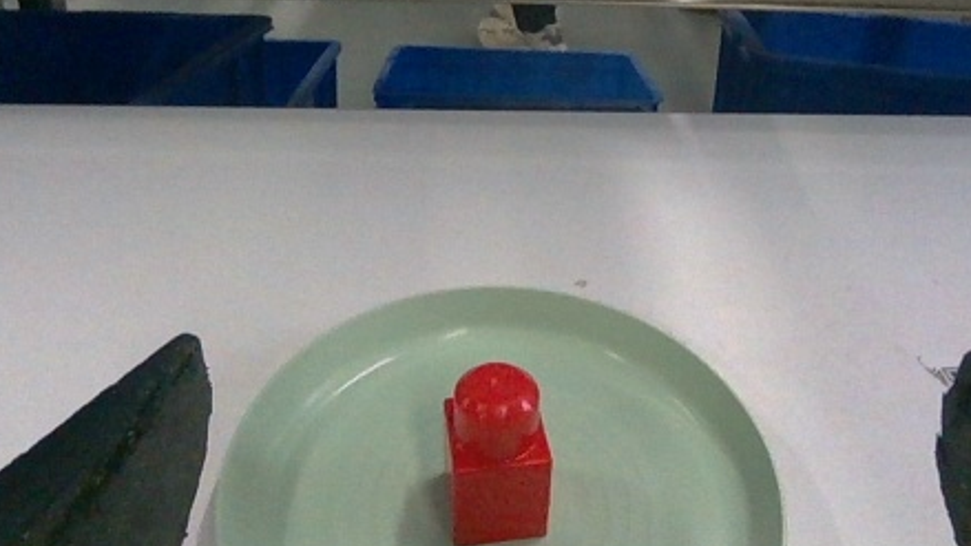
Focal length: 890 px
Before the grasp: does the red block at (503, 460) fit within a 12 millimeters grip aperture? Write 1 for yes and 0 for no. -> 0
